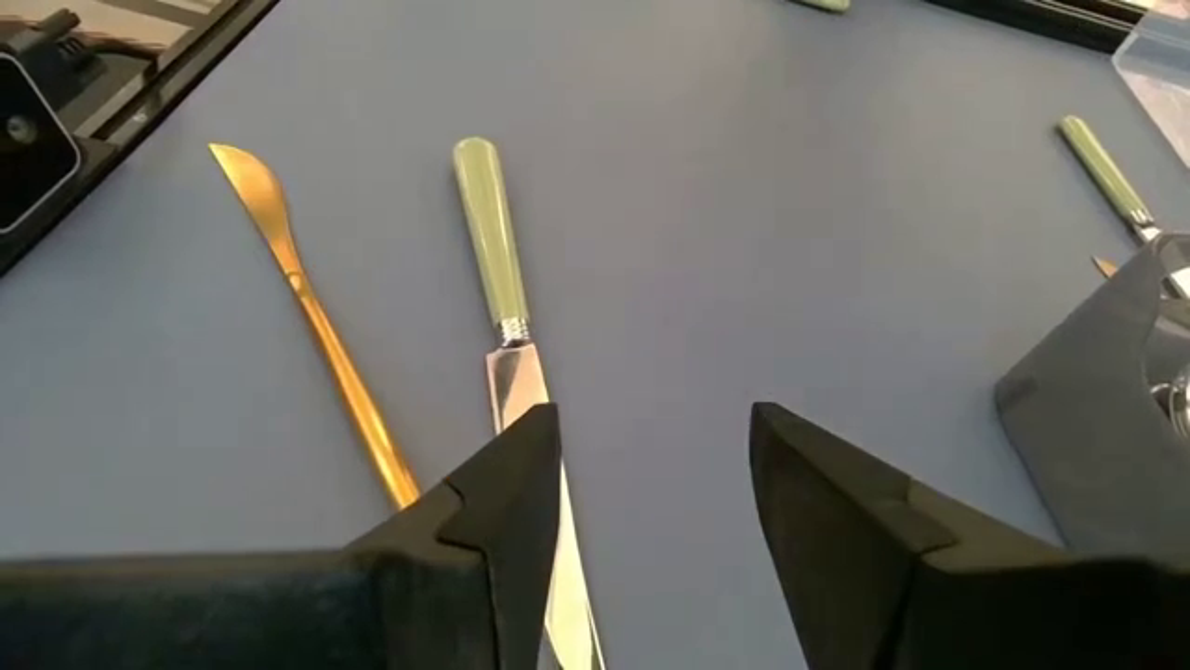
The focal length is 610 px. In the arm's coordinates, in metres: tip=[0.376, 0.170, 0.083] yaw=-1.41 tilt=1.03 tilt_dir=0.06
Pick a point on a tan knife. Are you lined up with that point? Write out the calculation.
Tan knife: at (514, 363)
Going straight down, the gripper lands at: (577, 578)
Error right in the image ≈ -0.025 m
Error up in the image ≈ 0.071 m
Image right, in the arm's axes = (cos(yaw), sin(yaw)) = (cos(-1.41), sin(-1.41)) = (0.160, -0.987)
Image up, in the arm's axes = (-sin(yaw), cos(yaw)) = (0.987, 0.160)
Move = error right × image right + error up × image up = -0.025 × (0.160, -0.987) + 0.071 × (0.987, 0.160) = (0.066, 0.036) m
Target = tip + move = (0.376, 0.170) + (0.066, 0.036) = (0.442, 0.206) m
Length of the move = √(0.066² + 0.036²) = 0.075 m
Lined up (within 0.02 m)? 0.075 ≥ 0.02, so no
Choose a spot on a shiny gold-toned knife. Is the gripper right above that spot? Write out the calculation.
Shiny gold-toned knife: at (250, 175)
Going straight down, the gripper lands at: (577, 578)
Error right in the image ≈ -0.138 m
Error up in the image ≈ 0.147 m
Image right, in the arm's axes = (cos(yaw), sin(yaw)) = (cos(-1.41), sin(-1.41)) = (0.160, -0.987)
Image up, in the arm's axes = (-sin(yaw), cos(yaw)) = (0.987, 0.160)
Move = error right × image right + error up × image up = -0.138 × (0.160, -0.987) + 0.147 × (0.987, 0.160) = (0.123, 0.160) m
Target = tip + move = (0.376, 0.170) + (0.123, 0.160) = (0.499, 0.330) m
Length of the move = √(0.123² + 0.160²) = 0.202 m
Lined up (within 0.02 m)? 0.202 ≥ 0.02, so no
